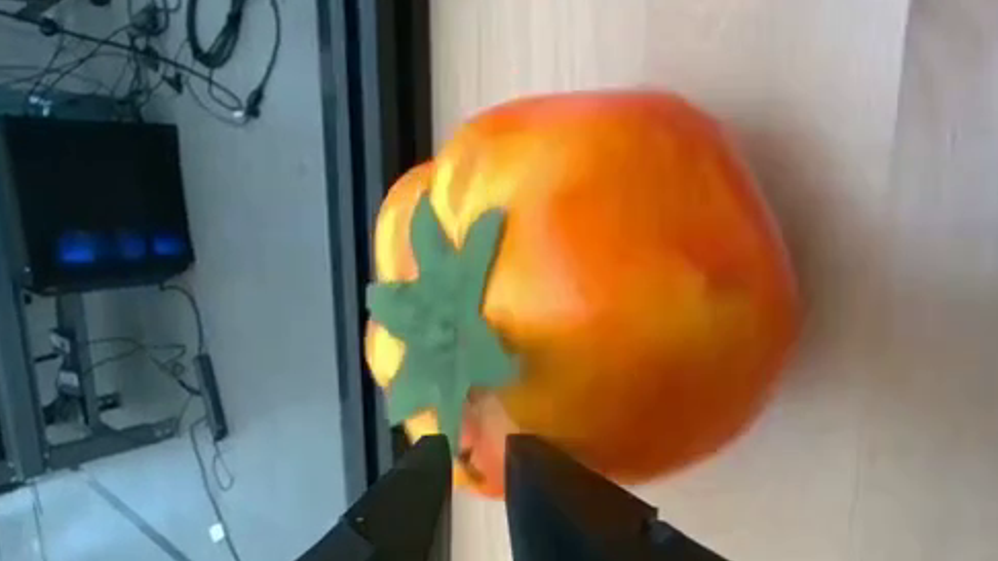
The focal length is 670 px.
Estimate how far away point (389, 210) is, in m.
0.12
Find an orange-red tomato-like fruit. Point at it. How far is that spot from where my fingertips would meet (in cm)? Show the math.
Where the fingertips would meet: at (487, 468), depth ≈ 11.0 cm
Orange-red tomato-like fruit: at (641, 311), depth ≈ 9.6 cm
Ahead = object depth - fingertip depth = 9.6 - 11.0 = -1.4 cm
Right of the fingertips ≈ 2.1 cm
Down from the fingertips ≈ -2.5 cm
Total distance = √(ahead² + right² + down²) = √((-1.4)² + 2.1² + (-2.5)²) = 3.6 cm
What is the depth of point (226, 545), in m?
2.36
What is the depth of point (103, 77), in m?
2.37
